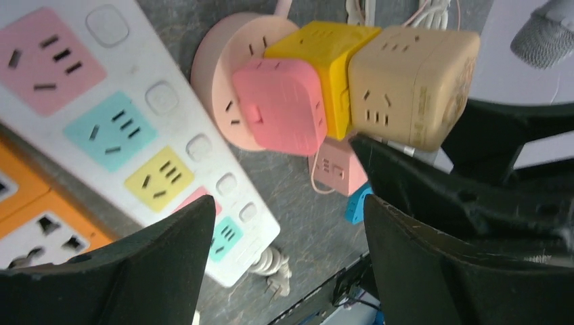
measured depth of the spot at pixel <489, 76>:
25.8 inches
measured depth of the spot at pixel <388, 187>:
7.7 inches
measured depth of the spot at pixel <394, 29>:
7.1 inches
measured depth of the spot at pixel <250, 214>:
10.1 inches
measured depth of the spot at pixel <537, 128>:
7.7 inches
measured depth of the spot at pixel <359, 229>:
21.5 inches
